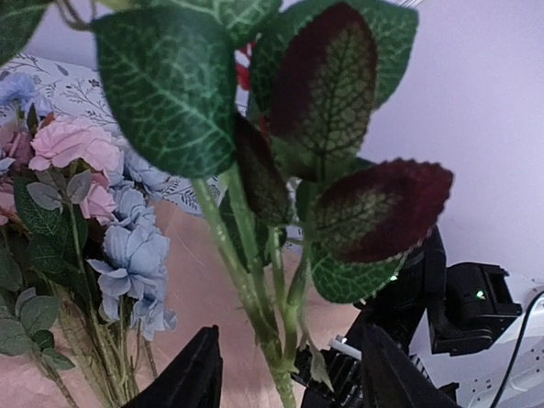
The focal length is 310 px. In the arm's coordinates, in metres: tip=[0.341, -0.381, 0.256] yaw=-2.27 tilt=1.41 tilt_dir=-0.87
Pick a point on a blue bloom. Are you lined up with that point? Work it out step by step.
Blue bloom: at (138, 252)
Going straight down, the gripper lands at: (100, 389)
Offset right in the picture ~ -0.025 m, after correcting for the viewing angle (in raw pixels, the point is right of the landing spot)
Offset up in the picture ~ 0.102 m
Picture right, in the arm's axes = (cos(yaw), sin(yaw)) = (cos(-2.27), sin(-2.27)) = (-0.644, -0.765)
Picture up, in the arm's axes = (-sin(yaw), cos(yaw)) = (0.765, -0.644)
Move = offset right * picture right + offset up * picture up = -0.025 * (-0.644, -0.765) + 0.102 * (0.765, -0.644) = (0.094, -0.047) m
New position = tip + move = (0.341, -0.381) + (0.094, -0.047) = (0.435, -0.428) m
Distance to move = sqrt(0.094**2 + (-0.047)**2) = 0.105 m
Lined up (within 0.02 m)? 0.105 >= 0.02, so no
